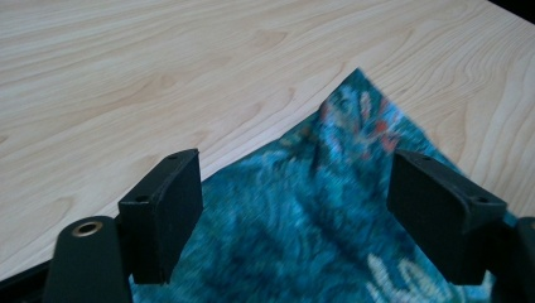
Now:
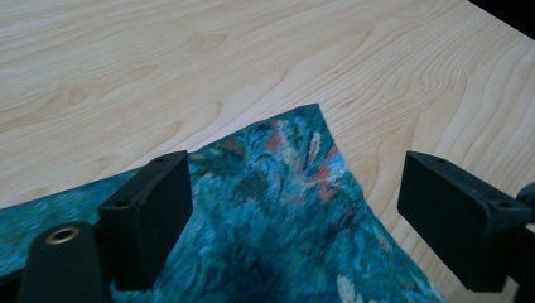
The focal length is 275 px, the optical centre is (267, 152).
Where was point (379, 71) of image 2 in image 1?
[425, 64]
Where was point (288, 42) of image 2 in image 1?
[341, 39]
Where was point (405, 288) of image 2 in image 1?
hidden
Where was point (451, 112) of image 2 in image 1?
[495, 100]
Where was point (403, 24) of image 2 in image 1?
[440, 25]
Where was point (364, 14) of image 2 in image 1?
[404, 16]
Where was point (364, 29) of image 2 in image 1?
[406, 29]
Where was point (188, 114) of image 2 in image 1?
[266, 97]
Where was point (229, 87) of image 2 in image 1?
[297, 76]
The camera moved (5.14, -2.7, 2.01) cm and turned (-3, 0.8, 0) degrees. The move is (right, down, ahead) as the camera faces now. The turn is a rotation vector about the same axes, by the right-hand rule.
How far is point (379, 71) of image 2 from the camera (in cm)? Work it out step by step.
Same point in image 1: (425, 64)
Lens distortion: small
With the camera's turn undone = (425, 64) rotated by (3, -0.8, 0) degrees = (423, 49)
Parallax in x = 423 - 379 = 44 px
Pixels from centre = 423 - 267 = 156 px
Depth = (focal length * move right - pixels from centre * move ahead) / parallax = (275 * 5.14 - 156 * 2.01) / 44 = (1413.5 - 313.56) / 44 = 1099.94 / 44 = 25.0 cm
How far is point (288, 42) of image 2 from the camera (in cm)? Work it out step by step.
Same point in image 1: (341, 39)
Lens distortion: small
With the camera's turn undone = (341, 39) rotated by (3, -0.8, 0) degrees = (339, 22)
Parallax in x = 339 - 288 = 51 px
Pixels from centre = 339 - 267 = 72 px
Depth = (focal length * move right - pixels from centre * move ahead) / parallax = (275 * 5.14 - 72 * 2.01) / 51 = (1413.5 - 144.72) / 51 = 1268.78 / 51 = 24.9 cm
